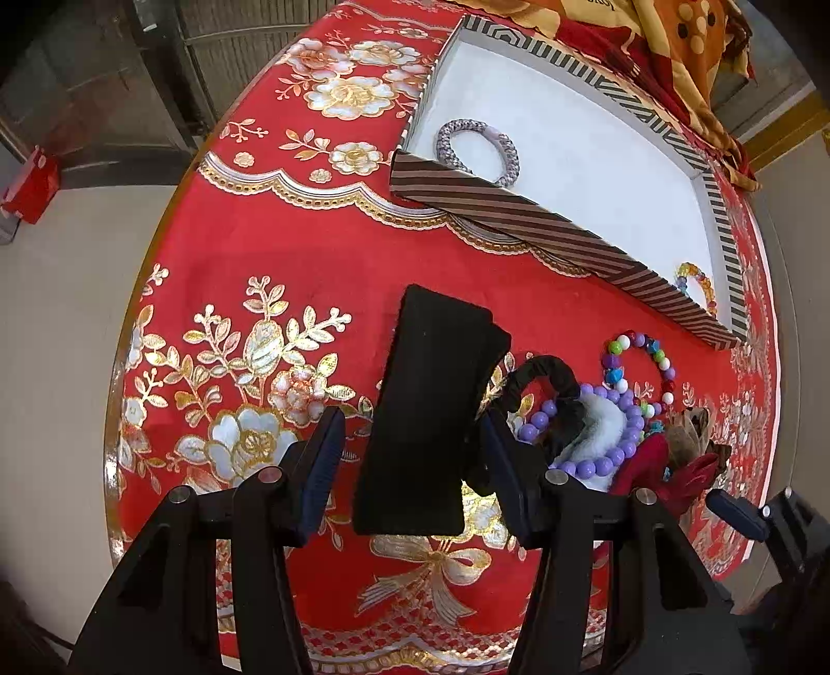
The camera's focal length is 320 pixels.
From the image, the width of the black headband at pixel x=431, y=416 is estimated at 4 centimeters.
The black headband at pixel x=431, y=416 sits 12 centimeters from the camera.
